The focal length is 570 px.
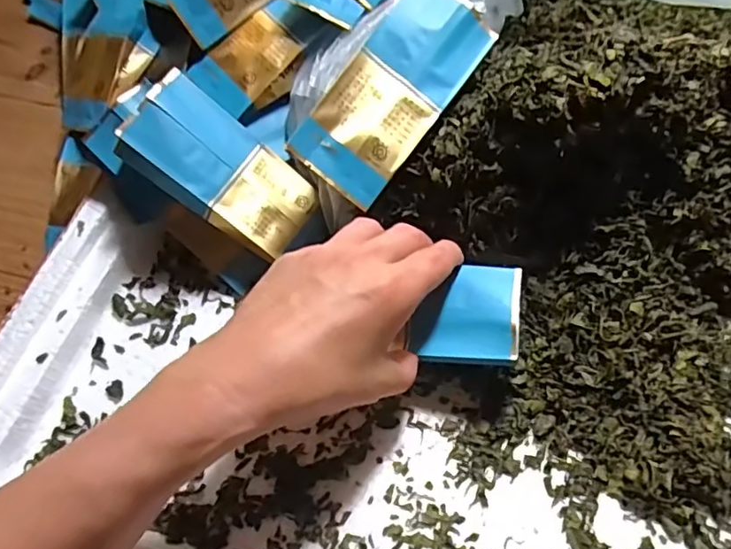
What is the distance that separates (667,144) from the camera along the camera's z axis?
0.292m

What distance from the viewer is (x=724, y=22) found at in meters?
0.383

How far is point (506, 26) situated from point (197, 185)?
0.230 metres

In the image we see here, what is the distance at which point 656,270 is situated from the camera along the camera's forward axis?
1.023ft

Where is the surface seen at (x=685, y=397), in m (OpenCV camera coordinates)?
(0.177, 0.068, 0.295)

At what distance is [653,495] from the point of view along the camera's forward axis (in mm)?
273

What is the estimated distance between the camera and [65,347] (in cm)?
35.4

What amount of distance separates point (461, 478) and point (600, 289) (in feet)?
0.431

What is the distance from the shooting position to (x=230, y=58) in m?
0.406

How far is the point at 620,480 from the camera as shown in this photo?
284 mm

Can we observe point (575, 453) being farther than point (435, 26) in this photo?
No

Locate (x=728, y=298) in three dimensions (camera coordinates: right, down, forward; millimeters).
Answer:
(215, 14, 317)

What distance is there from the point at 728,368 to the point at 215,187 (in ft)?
1.035

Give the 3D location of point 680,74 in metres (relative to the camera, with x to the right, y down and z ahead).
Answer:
(0.163, -0.103, 0.288)

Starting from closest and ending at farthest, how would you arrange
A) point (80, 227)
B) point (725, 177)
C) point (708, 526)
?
point (708, 526), point (725, 177), point (80, 227)

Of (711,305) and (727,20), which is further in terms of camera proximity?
(727,20)

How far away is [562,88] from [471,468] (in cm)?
20.6

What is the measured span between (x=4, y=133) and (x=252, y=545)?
38.9 centimetres

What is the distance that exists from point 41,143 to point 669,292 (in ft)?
1.575

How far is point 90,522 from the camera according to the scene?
22.0 centimetres

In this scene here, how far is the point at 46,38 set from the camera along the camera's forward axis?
564 mm

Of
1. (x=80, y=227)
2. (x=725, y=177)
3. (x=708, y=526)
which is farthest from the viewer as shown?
(x=80, y=227)
